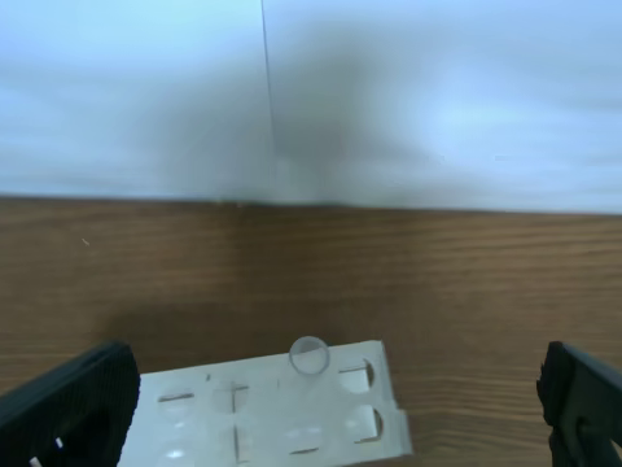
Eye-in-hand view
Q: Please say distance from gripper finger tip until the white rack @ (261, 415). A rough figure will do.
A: 113 mm.
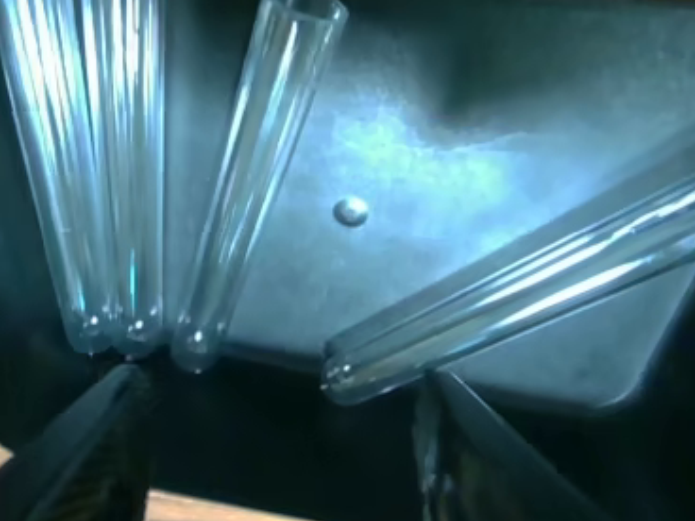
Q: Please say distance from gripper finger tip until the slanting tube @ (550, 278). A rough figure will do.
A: 83 mm.
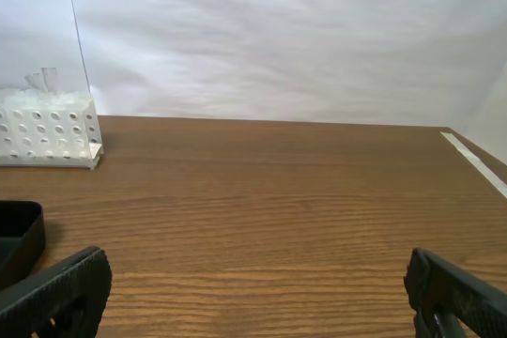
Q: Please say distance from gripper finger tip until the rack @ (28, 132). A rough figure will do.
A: 433 mm.
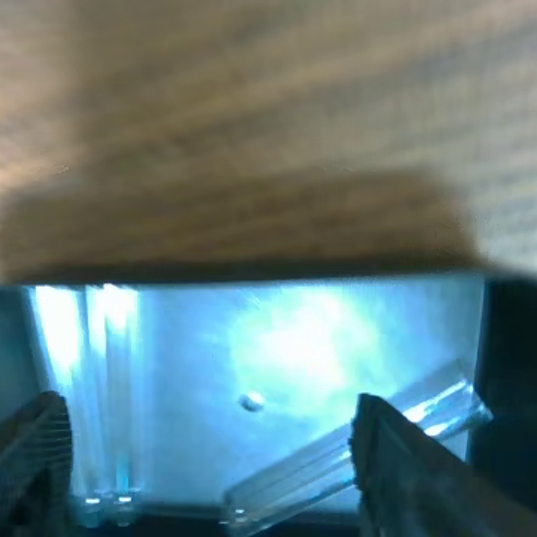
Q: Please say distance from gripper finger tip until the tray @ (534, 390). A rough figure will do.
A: 107 mm.
